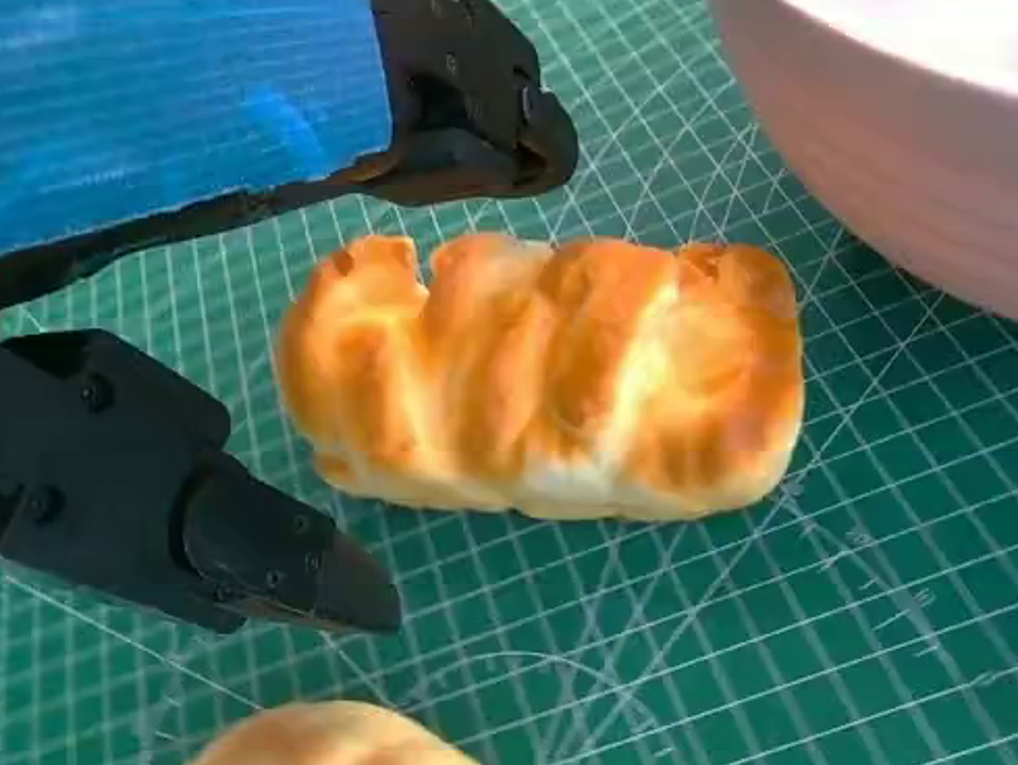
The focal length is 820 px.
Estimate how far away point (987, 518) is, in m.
0.160
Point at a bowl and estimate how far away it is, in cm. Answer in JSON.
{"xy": [873, 46], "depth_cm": 10.7}
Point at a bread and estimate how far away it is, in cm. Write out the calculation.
Location: (591, 379)
Edge pixels: (276, 364), (803, 389)
Apparent size = sqrt((803 - 276)**2 + (389 - 364)**2) = 528 px
Real size ~ 10.7 cm
Distance from the camera = focal length * real size / apparent size = 820 * 10.7 / 528 = 16.6 cm
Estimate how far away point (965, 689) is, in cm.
14.7
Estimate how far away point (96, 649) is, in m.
0.205
